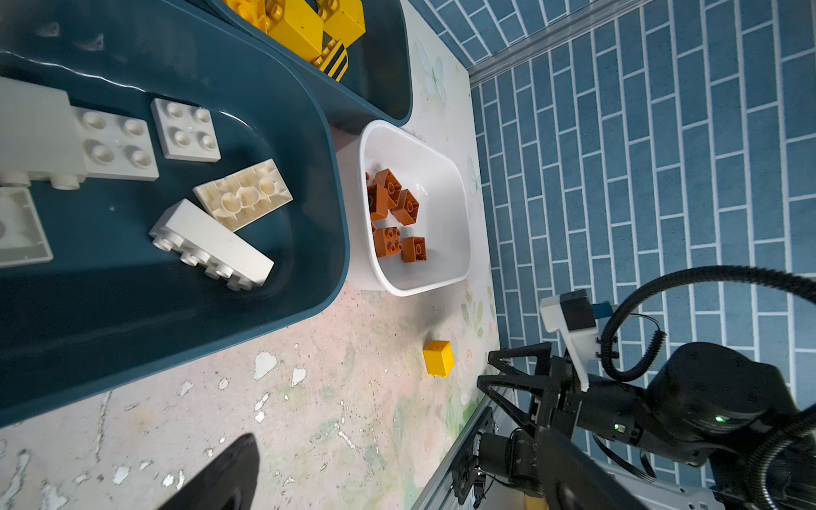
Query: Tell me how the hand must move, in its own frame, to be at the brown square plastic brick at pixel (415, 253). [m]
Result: It's 0.027 m to the right, 0.061 m down and 0.297 m forward in the gripper's frame.
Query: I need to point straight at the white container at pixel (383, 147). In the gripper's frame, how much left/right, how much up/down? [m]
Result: The in-plane displacement from the gripper axis to the white container at pixel (383, 147) amounts to 0.012 m to the left and 0.064 m up.
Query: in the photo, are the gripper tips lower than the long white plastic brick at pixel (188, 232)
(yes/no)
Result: Yes.
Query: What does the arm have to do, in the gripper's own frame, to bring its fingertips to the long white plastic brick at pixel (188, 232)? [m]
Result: In the end effector's frame, the offset from the fingertips to the long white plastic brick at pixel (188, 232) is 0.121 m to the left, 0.034 m up and 0.101 m forward.
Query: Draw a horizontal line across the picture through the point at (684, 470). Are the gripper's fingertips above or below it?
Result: The gripper's fingertips appear above the point at (684, 470) in the picture.
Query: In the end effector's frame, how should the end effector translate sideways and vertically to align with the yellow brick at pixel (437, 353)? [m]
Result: To center the yellow brick at pixel (437, 353) on the tool axis, the gripper moves 0.063 m to the right and 0.196 m down.
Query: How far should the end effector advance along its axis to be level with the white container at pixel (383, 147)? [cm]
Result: It's 29.1 cm.
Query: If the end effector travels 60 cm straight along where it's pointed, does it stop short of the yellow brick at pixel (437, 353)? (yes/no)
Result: no
